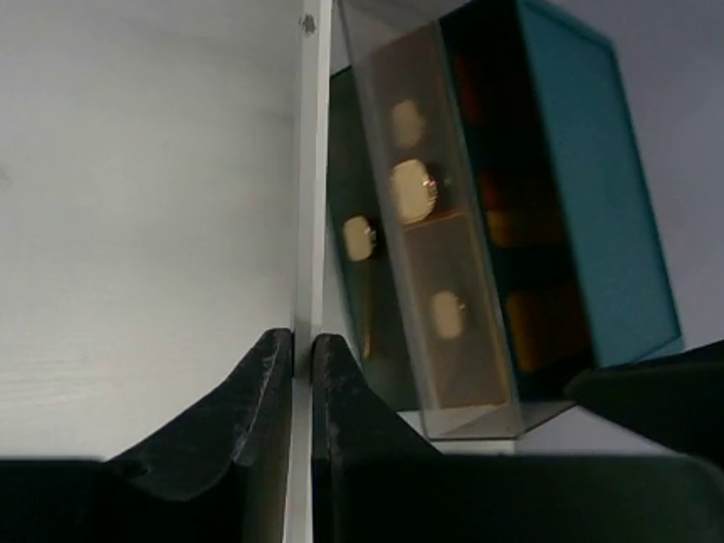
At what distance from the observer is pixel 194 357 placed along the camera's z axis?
0.494m

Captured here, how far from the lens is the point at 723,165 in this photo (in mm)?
748

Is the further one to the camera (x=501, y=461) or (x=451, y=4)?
(x=451, y=4)

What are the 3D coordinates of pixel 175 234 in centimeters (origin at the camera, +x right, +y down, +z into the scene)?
(-14.5, -2.8, 50.2)

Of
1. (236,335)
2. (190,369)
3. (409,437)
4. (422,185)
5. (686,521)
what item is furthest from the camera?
(422,185)

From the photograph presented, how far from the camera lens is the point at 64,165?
1.448 feet

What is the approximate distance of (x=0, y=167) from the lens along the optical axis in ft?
1.334

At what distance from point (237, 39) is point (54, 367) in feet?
1.135

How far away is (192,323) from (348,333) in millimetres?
180

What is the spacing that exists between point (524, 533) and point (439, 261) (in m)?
0.535

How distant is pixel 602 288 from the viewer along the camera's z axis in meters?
0.520

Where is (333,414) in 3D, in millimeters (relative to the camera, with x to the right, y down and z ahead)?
(-4, 21, 95)

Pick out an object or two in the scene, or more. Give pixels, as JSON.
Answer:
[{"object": "thin white stick", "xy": [308, 110]}, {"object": "clear box", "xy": [445, 194]}]

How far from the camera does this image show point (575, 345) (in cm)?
57.1

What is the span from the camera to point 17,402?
0.386m

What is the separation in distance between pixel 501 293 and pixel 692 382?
29.1 cm

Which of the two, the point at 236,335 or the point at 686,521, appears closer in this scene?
the point at 686,521

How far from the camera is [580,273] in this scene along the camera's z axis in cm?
49.4
